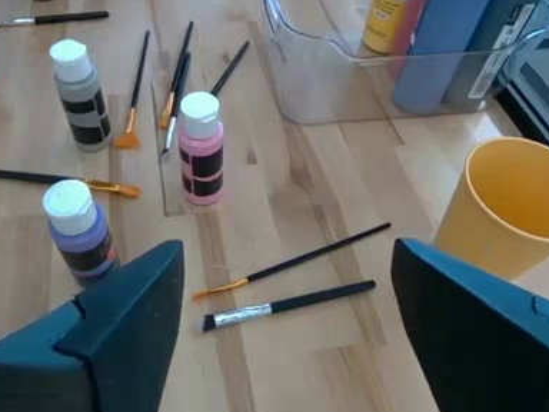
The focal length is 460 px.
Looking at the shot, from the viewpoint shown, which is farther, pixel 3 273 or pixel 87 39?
pixel 87 39

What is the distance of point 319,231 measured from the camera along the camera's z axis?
1.261ft

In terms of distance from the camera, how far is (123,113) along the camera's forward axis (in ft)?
1.44

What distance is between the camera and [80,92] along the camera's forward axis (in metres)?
0.35

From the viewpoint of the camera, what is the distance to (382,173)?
1.402ft

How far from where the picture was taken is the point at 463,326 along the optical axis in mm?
80

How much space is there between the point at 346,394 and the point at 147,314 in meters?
0.27

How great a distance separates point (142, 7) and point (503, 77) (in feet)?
1.34

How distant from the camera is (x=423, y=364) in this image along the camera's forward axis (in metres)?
0.10

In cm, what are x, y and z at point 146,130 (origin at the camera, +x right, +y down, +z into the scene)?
(-12.1, -7.1, 43.0)

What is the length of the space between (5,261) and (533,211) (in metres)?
0.39

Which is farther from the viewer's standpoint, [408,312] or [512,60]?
[512,60]

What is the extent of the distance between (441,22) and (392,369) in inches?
11.11

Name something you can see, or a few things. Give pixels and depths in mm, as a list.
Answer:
- cup (515, 209): 345 mm

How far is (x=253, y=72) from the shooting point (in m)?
0.49

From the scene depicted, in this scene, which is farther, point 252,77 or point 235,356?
point 252,77

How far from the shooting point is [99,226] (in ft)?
0.92

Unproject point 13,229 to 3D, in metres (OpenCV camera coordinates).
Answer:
(-0.206, 0.019, 0.357)
